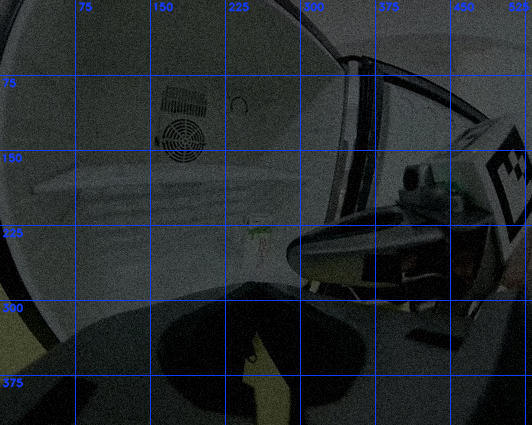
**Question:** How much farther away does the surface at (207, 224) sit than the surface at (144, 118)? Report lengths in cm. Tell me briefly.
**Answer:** Roughly 15.2 cm farther from the camera.

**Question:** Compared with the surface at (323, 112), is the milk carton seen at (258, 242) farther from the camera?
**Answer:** yes

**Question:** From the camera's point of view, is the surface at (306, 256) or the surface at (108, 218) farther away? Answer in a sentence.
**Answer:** The surface at (108, 218) sits farther back.

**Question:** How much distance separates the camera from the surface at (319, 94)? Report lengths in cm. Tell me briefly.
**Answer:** Looks like 25.9 cm.

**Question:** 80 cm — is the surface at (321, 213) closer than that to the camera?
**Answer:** yes

